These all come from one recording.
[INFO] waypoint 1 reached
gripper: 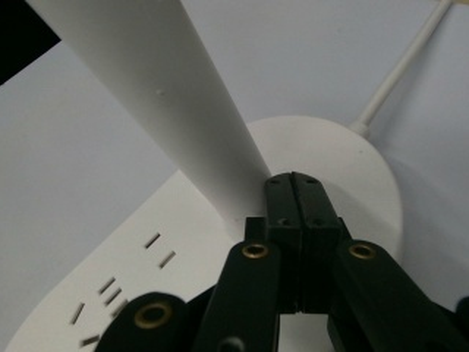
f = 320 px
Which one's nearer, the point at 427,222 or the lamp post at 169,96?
The lamp post at 169,96

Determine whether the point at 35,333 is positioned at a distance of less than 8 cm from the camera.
No

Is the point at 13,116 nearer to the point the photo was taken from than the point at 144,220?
No

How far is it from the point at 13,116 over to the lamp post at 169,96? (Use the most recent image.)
About 33.8 cm

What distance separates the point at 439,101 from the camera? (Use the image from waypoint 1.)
About 15.0 cm

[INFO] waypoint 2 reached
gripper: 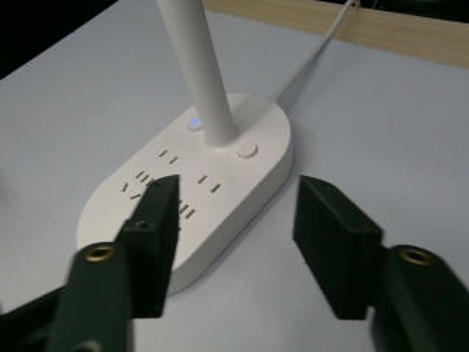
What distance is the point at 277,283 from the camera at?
About 19.9 cm

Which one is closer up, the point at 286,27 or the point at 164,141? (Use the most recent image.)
The point at 164,141

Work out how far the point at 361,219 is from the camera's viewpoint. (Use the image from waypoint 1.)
About 10.4 cm

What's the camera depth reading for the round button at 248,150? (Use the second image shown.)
About 22.5 cm

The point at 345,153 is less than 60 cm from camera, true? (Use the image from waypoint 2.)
Yes

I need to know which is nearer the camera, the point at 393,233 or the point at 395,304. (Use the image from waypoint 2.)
The point at 395,304

